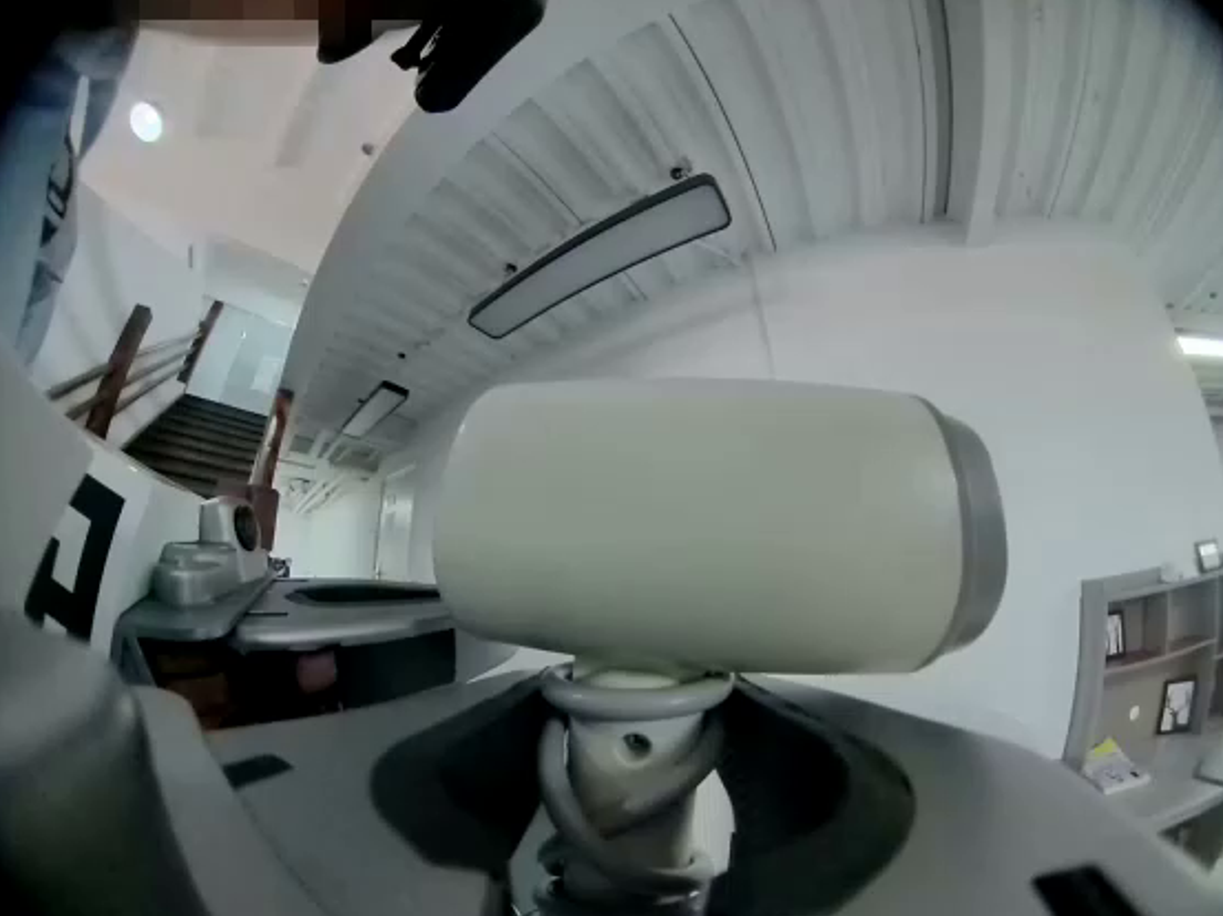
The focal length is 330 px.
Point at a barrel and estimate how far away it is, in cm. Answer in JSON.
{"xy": [697, 525], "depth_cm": 5.7}
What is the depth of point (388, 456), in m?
3.054
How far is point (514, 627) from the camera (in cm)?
6.9
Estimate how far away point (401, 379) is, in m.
2.076
